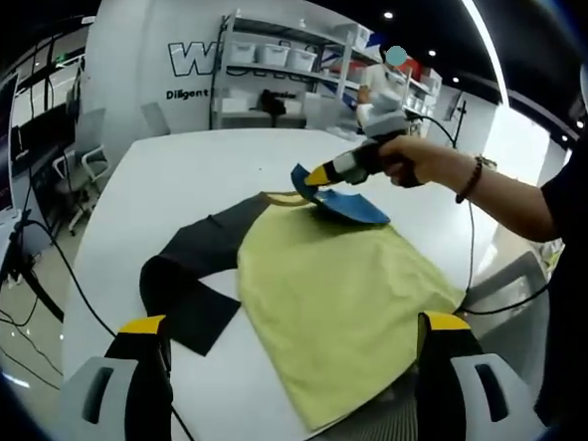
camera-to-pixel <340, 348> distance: 21cm
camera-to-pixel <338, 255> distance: 35cm
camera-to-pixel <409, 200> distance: 61cm
